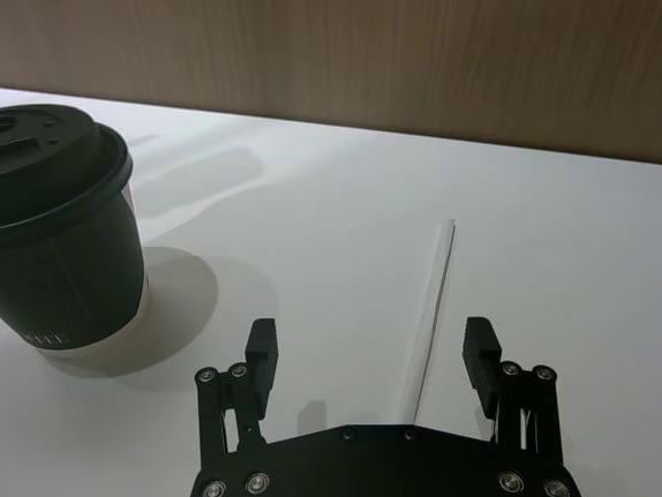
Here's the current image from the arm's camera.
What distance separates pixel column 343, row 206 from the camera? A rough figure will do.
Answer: 33 cm.
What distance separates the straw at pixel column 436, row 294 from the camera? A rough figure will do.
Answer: 27 cm.
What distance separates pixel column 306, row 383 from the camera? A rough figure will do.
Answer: 22 cm.
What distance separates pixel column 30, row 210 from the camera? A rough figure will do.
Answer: 17 cm.
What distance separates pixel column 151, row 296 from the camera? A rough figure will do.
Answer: 27 cm.
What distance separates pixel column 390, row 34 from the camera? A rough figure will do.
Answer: 36 cm.
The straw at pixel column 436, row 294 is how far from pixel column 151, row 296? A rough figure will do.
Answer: 17 cm.
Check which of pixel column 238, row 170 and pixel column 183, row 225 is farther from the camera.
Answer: Pixel column 238, row 170.
